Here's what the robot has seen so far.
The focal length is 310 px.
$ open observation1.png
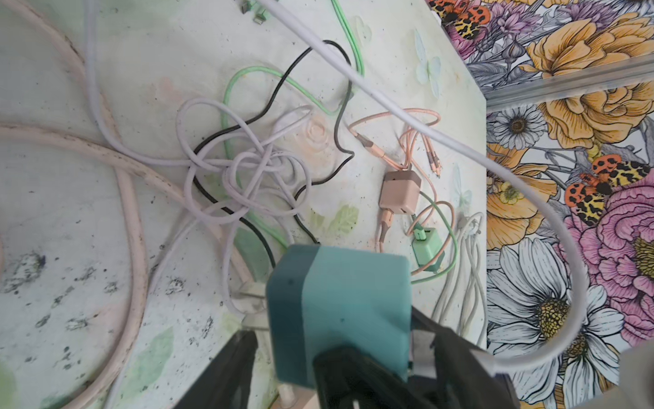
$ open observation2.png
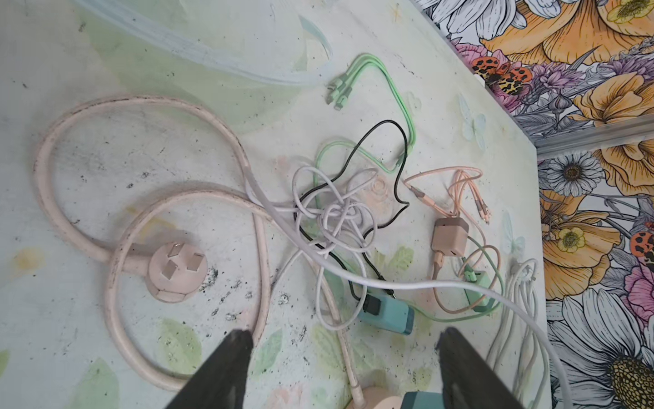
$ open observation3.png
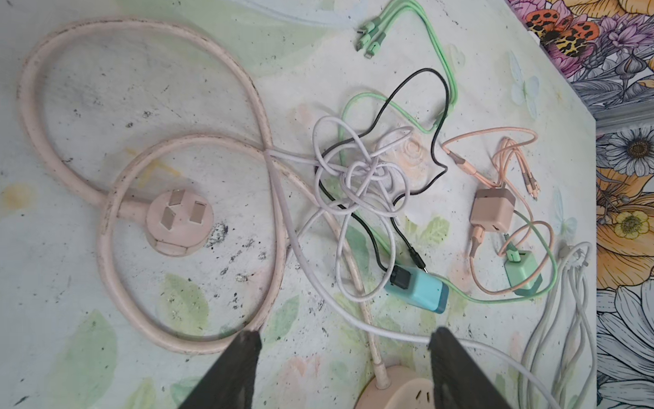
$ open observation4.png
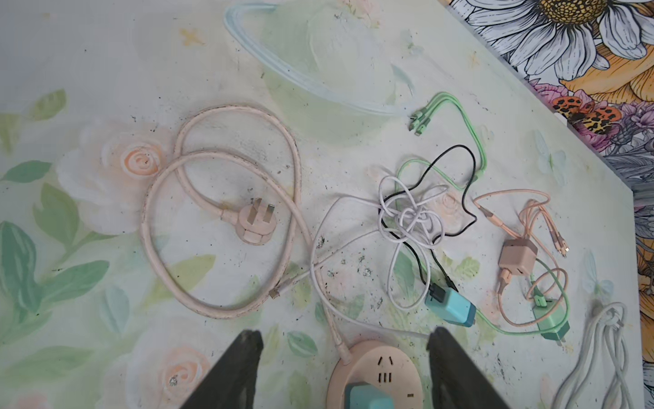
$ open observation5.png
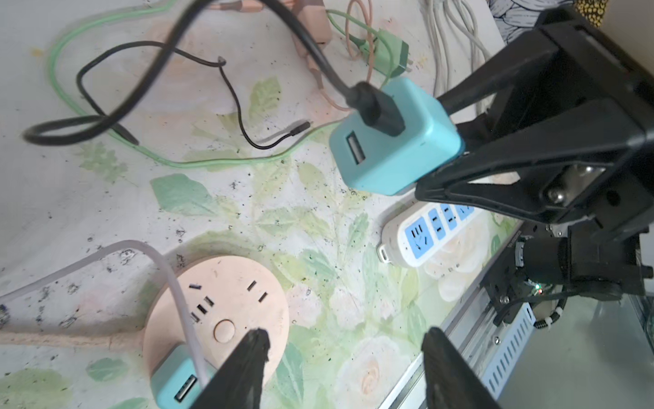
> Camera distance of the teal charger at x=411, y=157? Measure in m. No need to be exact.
It's roughly 0.11 metres from the lens.
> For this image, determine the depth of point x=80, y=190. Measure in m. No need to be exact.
Its depth is about 0.23 metres.
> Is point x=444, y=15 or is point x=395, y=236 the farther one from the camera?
Point x=444, y=15.
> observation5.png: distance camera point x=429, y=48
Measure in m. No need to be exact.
That's 0.44 metres.
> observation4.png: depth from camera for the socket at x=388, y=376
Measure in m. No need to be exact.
0.33 metres or so.
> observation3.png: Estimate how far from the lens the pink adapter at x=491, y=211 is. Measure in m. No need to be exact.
The camera is 0.36 metres from the pink adapter at x=491, y=211.
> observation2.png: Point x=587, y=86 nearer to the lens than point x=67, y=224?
No
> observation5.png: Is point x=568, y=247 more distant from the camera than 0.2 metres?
Yes
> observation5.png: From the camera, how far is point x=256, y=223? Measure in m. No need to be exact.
Around 0.29 metres.
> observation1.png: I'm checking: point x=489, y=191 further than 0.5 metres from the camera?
Yes
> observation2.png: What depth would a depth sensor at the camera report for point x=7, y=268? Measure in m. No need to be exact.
Looks like 0.19 metres.
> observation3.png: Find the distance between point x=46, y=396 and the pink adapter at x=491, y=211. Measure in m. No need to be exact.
Estimated: 0.40 metres.
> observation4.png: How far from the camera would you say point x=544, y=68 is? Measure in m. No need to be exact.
Close to 0.58 metres.
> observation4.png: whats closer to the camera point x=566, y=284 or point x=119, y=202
Point x=119, y=202 is the nearer one.
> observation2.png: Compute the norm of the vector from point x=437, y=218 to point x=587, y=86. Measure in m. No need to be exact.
~0.50 metres
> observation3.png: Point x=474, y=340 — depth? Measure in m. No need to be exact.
That's 0.37 metres.
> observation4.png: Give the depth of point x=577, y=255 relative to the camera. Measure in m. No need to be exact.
The camera is 0.57 metres from point x=577, y=255.
